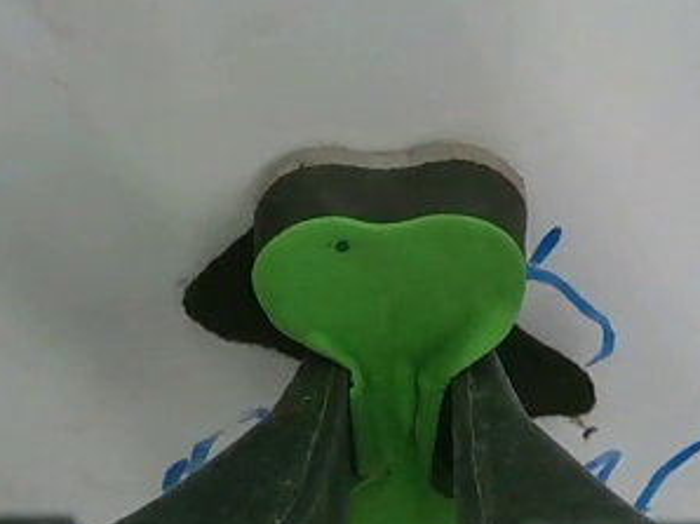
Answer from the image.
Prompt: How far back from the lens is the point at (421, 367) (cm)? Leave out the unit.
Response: 12.5

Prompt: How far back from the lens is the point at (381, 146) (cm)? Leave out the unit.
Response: 12.7

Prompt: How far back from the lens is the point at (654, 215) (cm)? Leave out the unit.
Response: 13.6

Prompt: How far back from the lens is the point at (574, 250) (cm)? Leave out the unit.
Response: 13.9

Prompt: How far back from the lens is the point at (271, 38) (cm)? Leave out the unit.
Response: 11.6

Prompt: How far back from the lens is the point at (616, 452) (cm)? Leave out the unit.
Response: 17.5

